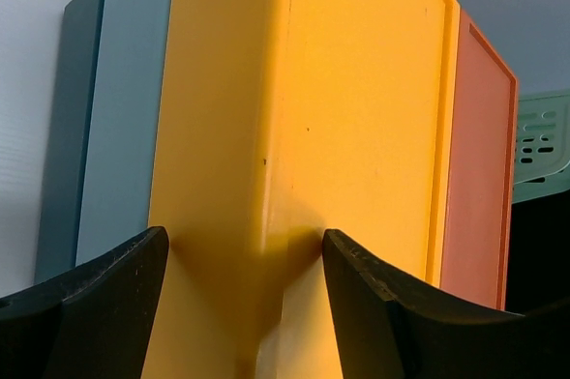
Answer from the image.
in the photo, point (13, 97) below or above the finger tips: above
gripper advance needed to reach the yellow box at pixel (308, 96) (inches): 1.4
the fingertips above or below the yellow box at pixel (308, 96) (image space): below
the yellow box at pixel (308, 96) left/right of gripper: right
